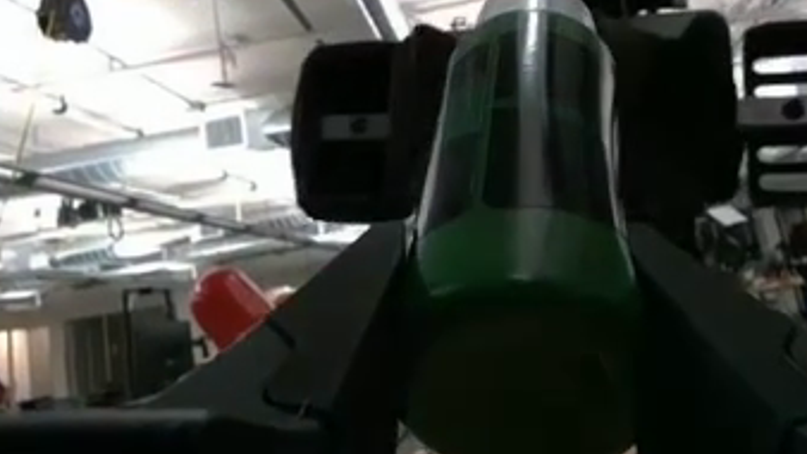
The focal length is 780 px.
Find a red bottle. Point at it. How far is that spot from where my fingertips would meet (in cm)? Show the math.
Where the fingertips would meet: pixel (504, 274), depth ≈ 11.0 cm
Red bottle: pixel (228, 302), depth ≈ 66.8 cm
Forward = object depth - fingertip depth = 66.8 - 11.0 = 55.8 cm
Right of the fingertips ≈ -18.7 cm
Down from the fingertips ≈ 12.2 cm
Straight-line distance = √(forward² + right² + down²) = √(55.8² + (-18.7)² + 12.2²) = 60.1 cm
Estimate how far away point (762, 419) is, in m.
0.062
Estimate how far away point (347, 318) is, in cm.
7.6
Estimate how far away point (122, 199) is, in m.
5.240
